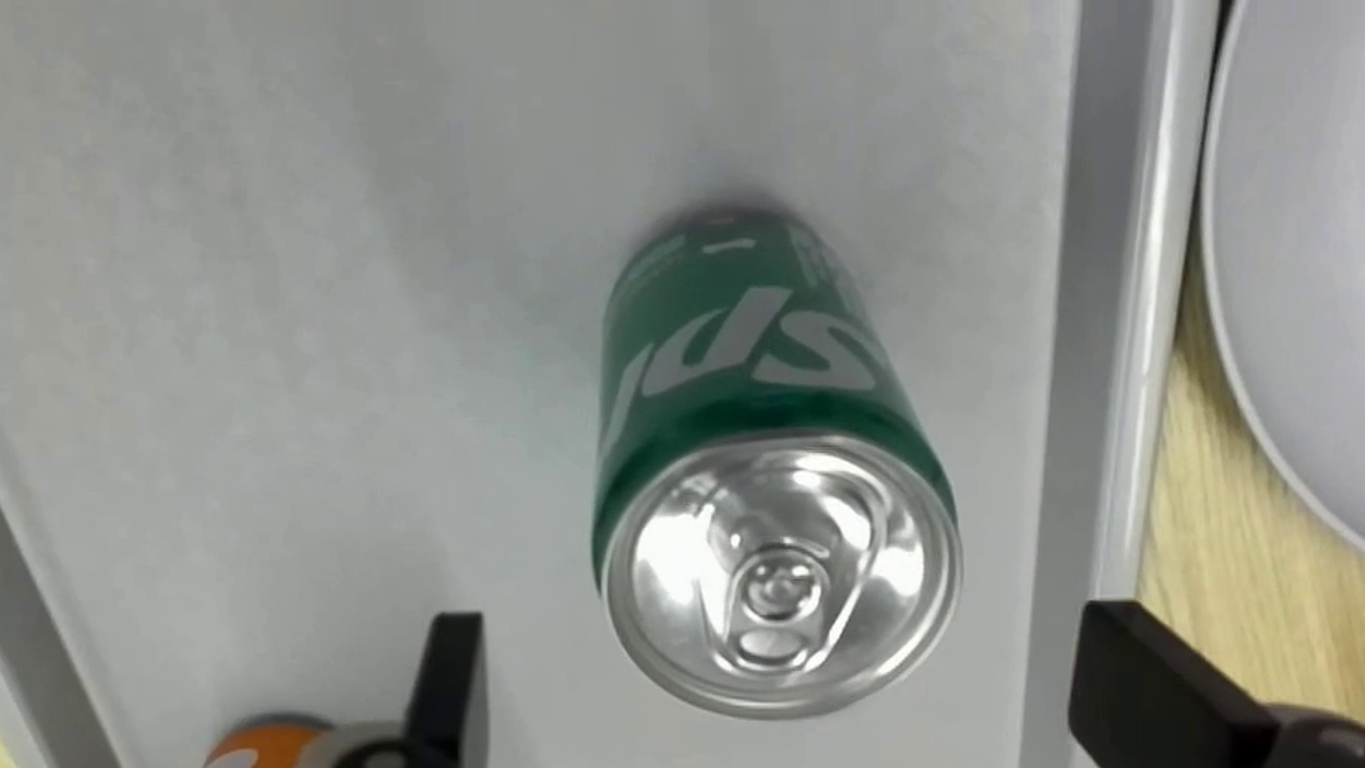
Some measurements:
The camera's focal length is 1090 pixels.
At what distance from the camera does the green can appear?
15.3 cm.

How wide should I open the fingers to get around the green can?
5.4 cm.

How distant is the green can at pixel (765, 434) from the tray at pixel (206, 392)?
16.5 cm.

